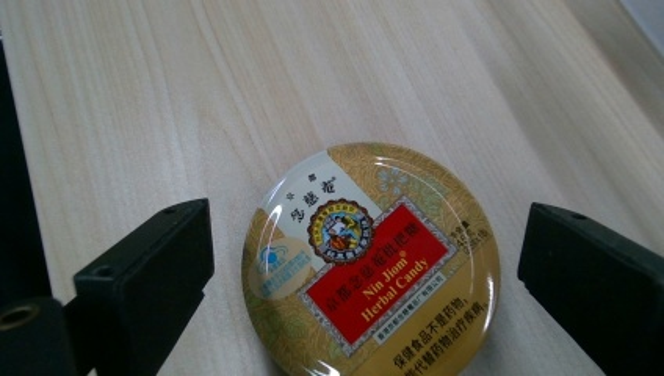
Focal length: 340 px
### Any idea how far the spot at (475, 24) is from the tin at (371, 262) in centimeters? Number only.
10.7

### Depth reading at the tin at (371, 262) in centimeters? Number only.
9.3

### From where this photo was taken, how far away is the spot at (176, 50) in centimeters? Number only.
14.0

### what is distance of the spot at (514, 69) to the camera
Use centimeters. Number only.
13.1

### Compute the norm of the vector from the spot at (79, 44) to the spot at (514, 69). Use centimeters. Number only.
17.8

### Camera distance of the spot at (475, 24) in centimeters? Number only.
13.6

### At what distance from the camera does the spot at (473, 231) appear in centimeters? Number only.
9.4

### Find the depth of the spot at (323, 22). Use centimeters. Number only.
14.0

